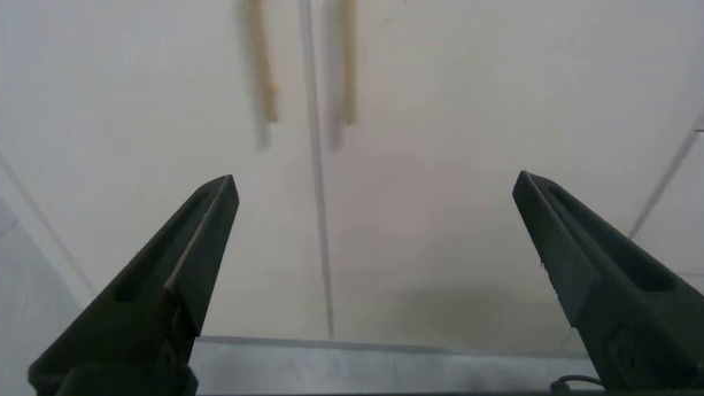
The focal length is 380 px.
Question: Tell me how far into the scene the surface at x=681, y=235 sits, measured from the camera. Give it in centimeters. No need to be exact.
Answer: ~48 cm.

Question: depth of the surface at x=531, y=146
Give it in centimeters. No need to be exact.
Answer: ~41 cm.

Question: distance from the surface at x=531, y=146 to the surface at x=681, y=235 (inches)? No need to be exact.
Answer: ~11 in.

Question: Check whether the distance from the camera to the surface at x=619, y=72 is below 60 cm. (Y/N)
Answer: Y.

